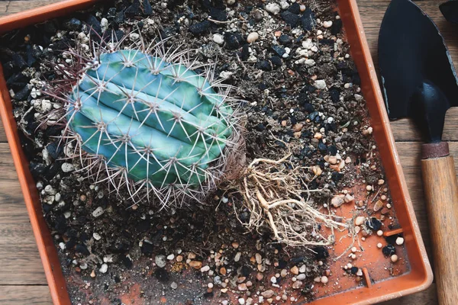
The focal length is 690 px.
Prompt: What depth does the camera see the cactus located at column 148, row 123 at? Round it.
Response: 16 inches

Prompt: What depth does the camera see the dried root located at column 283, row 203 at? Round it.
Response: 18 inches

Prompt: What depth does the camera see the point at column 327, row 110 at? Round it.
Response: 20 inches

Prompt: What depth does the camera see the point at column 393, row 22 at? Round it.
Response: 20 inches

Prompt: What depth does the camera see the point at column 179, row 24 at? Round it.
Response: 20 inches

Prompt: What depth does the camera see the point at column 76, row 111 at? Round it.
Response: 16 inches

